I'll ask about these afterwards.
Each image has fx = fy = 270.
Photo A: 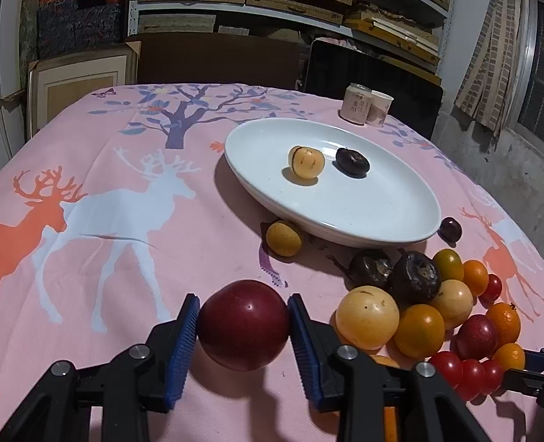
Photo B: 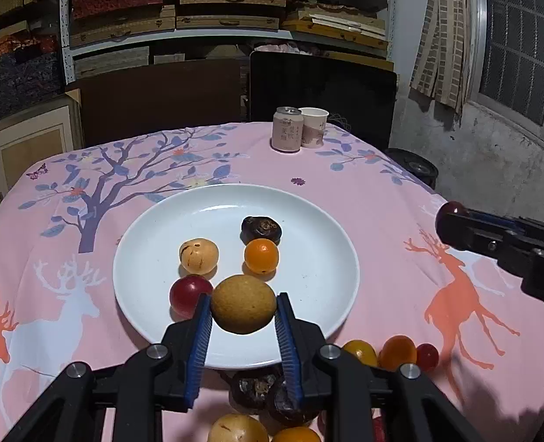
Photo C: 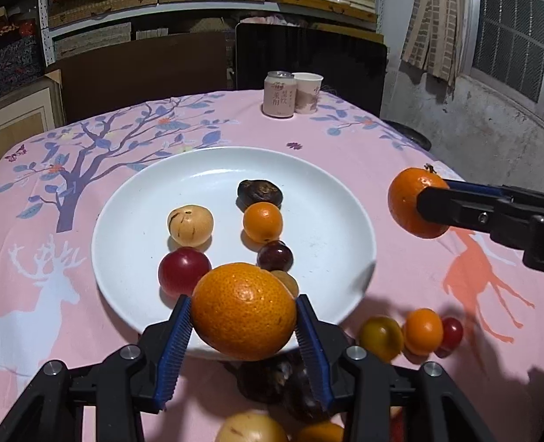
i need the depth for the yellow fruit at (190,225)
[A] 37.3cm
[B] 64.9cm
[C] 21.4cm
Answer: [C] 21.4cm
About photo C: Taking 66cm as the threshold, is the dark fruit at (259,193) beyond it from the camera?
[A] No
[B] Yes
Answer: [A] No
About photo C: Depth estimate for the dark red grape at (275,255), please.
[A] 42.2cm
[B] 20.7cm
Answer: [B] 20.7cm
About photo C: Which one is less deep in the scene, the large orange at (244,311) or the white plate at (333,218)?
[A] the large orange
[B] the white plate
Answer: [A] the large orange
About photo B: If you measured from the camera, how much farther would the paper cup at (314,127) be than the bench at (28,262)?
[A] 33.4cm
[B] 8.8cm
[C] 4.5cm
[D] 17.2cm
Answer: [A] 33.4cm
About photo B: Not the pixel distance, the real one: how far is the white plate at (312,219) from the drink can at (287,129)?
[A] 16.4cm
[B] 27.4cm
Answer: [B] 27.4cm
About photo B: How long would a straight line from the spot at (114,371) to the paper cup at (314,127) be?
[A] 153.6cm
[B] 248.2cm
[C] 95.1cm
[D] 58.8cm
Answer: [D] 58.8cm
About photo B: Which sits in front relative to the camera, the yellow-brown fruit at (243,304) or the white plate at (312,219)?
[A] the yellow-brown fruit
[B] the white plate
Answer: [A] the yellow-brown fruit
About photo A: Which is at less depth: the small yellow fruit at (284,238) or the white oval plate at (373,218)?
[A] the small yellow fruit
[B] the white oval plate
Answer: [A] the small yellow fruit
